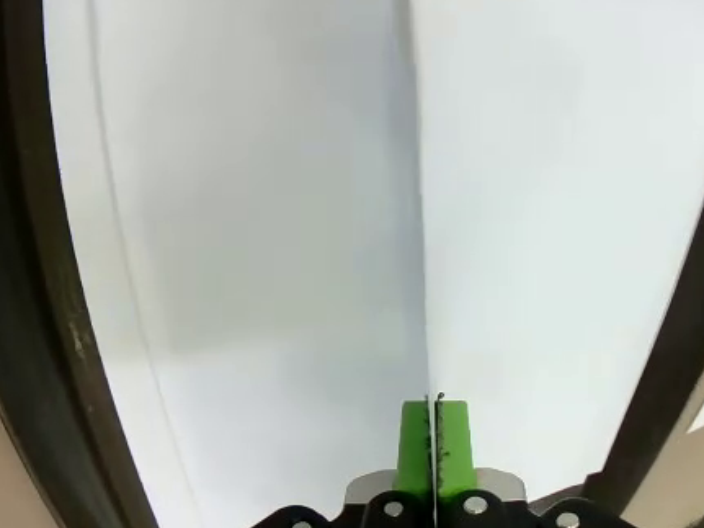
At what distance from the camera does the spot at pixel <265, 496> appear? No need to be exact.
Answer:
230 mm
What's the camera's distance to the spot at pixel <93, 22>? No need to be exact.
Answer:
119 mm
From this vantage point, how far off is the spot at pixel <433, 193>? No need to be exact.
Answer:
176 mm
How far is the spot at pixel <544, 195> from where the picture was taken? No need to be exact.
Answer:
191 mm
